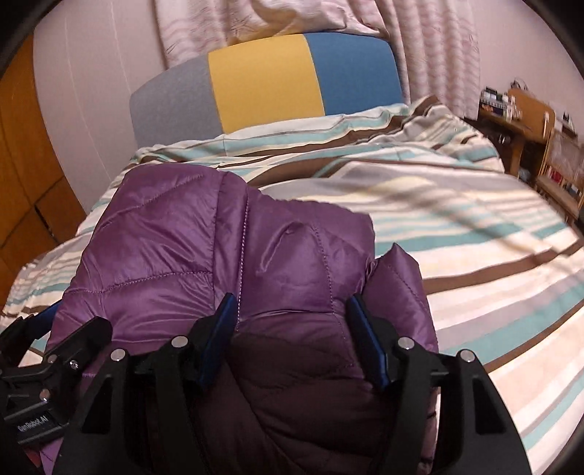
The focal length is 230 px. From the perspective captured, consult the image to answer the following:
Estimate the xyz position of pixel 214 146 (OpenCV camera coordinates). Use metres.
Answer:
(-0.267, -0.336, 0.685)

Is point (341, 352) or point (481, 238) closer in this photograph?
point (341, 352)

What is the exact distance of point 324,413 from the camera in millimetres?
72

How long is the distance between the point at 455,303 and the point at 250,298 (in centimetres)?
16.1

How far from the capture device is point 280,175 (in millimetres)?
335

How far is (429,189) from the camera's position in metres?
0.22

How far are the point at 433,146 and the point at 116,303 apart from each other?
76.5 centimetres

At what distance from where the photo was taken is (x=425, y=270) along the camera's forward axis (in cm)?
17.7

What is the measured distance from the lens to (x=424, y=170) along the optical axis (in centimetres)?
26.8

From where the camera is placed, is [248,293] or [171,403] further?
[248,293]

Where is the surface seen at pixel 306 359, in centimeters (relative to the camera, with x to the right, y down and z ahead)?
(0.6, 5.1, 9.2)

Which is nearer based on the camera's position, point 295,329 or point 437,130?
point 295,329

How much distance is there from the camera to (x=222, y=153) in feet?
2.25

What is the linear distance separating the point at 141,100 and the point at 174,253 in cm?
94.2

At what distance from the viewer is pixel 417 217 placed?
0.23 metres

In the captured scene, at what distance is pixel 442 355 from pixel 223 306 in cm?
9.9

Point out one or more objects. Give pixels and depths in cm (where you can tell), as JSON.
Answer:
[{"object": "wooden door", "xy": [22, 146]}, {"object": "jacket", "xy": [183, 238], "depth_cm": 12.3}]

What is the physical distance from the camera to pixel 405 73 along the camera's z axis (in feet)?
2.26
